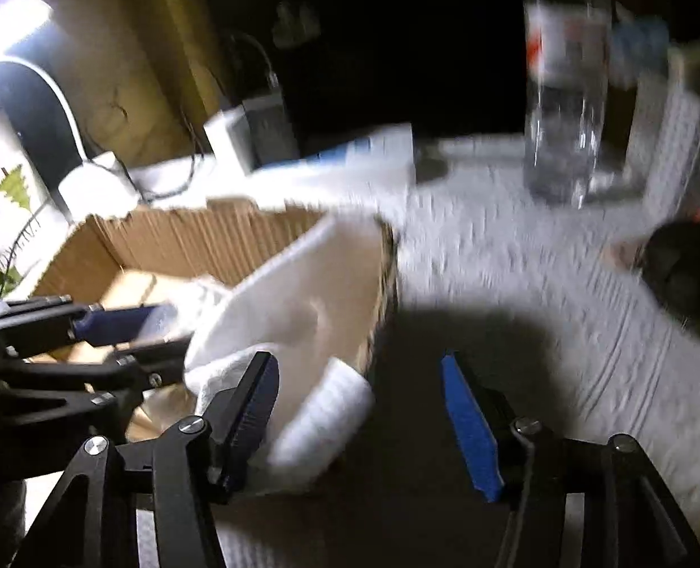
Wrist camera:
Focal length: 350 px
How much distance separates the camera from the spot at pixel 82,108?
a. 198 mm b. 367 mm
b
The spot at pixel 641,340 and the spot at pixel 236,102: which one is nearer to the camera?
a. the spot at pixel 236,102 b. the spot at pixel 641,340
b
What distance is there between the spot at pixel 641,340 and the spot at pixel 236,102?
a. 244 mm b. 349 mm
b
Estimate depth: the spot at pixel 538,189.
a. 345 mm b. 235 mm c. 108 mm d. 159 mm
b
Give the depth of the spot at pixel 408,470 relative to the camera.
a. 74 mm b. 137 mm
b
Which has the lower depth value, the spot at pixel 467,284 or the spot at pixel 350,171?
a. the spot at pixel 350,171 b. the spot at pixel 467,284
b
